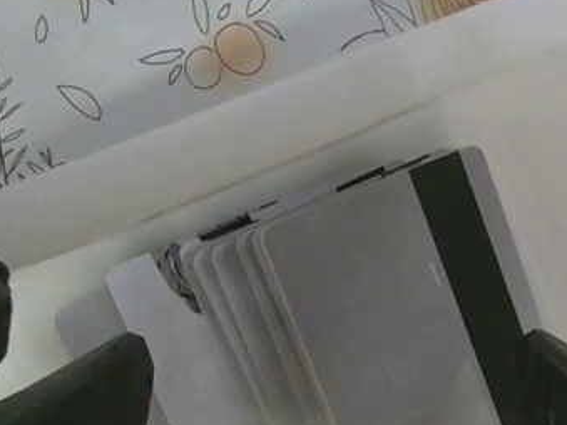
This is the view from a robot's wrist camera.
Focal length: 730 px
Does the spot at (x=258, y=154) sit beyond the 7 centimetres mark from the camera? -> Yes
